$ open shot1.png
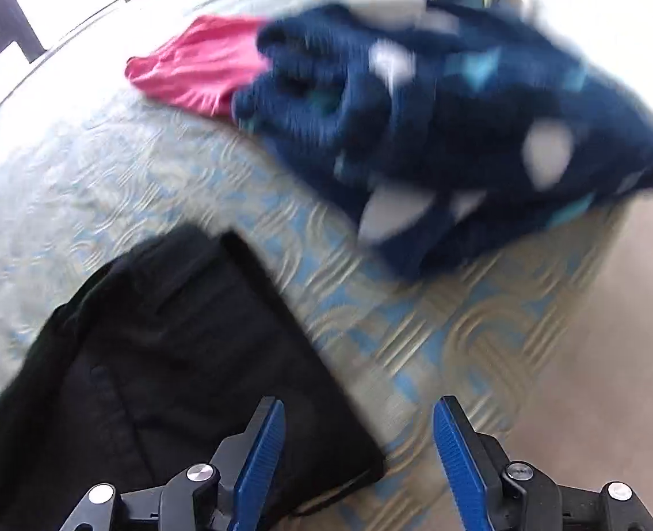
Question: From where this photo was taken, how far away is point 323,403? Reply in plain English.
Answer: It's roughly 6.3 inches from the lens.

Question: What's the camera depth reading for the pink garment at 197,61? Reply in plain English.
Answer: 13.2 inches.

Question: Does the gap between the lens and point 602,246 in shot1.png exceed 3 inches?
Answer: yes

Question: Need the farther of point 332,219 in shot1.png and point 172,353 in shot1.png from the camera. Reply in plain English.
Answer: It's point 332,219 in shot1.png.

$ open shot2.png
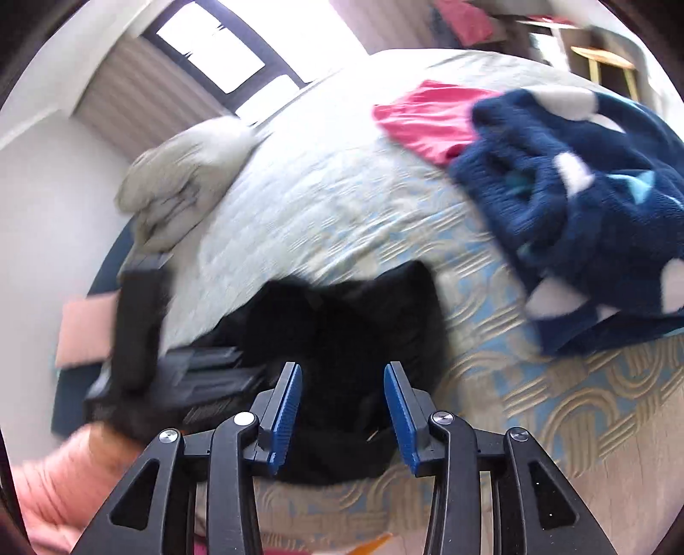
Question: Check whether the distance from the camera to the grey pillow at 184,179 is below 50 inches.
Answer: yes

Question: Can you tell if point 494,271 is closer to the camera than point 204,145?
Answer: yes

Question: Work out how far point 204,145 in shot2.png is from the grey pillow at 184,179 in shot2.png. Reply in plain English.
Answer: It comes to 6.8 inches.

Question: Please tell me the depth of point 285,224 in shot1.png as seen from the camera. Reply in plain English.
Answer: I'd say 9.2 inches.

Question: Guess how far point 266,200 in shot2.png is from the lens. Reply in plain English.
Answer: It's about 21.9 inches away.

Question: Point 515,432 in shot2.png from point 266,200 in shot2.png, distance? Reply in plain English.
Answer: Roughly 23.7 inches.

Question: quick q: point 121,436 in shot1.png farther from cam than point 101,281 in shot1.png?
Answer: no

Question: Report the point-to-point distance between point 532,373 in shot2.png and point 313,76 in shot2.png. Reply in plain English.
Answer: They're about 109.7 inches apart.

